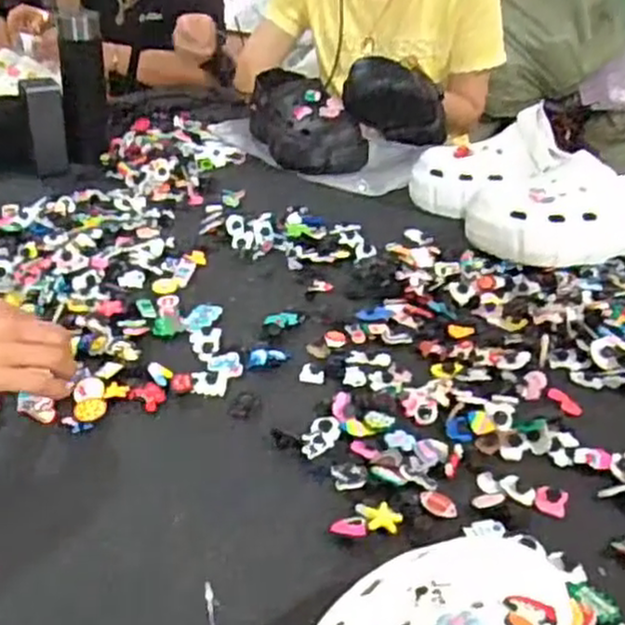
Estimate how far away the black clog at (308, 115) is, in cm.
116.8
